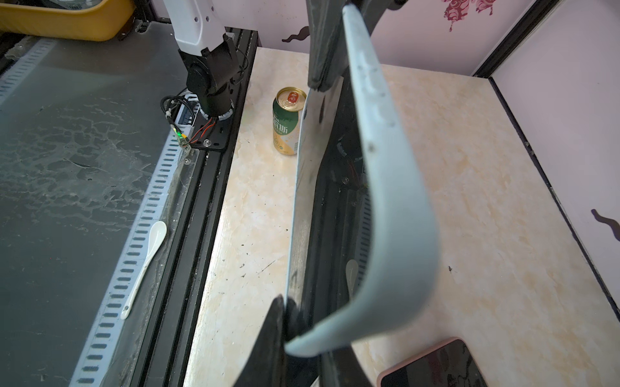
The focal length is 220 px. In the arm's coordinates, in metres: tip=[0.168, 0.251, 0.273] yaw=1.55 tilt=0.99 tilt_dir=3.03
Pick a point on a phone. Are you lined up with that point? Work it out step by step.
Phone: pixel (444, 366)
Where the gripper would land, going straight down: (272, 312)
Gap right in the image ≈ 0.244 m
Gap up in the image ≈ -0.062 m
Image right, in the arm's axes = (cos(yaw), sin(yaw)) = (cos(1.55), sin(1.55)) = (0.021, 1.000)
Image up, in the arm's axes = (-sin(yaw), cos(yaw)) = (-1.000, 0.021)
Move = gap right * image right + gap up * image up = 0.244 * (0.021, 1.000) + (-0.062) * (-1.000, 0.021) = (0.067, 0.243) m
Target = tip + move = (0.168, 0.251) + (0.067, 0.243) = (0.235, 0.494) m
Distance to move = sqrt(0.067^2 + 0.243^2) = 0.252 m
Lined up (within 0.02 m)? 0.252 >= 0.02, so no
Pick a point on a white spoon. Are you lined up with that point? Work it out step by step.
White spoon: pixel (158, 230)
Where the gripper would land, going straight down: (272, 312)
Gap right in the image ≈ -0.185 m
Gap up in the image ≈ 0.107 m
Image right, in the arm's axes = (cos(yaw), sin(yaw)) = (cos(1.55), sin(1.55)) = (0.021, 1.000)
Image up, in the arm's axes = (-sin(yaw), cos(yaw)) = (-1.000, 0.021)
Move = gap right * image right + gap up * image up = -0.185 * (0.021, 1.000) + 0.107 * (-1.000, 0.021) = (-0.111, -0.183) m
Target = tip + move = (0.168, 0.251) + (-0.111, -0.183) = (0.057, 0.068) m
Distance to move = sqrt((-0.111)^2 + (-0.183)^2) = 0.214 m
Lined up (within 0.02 m)? 0.214 >= 0.02, so no
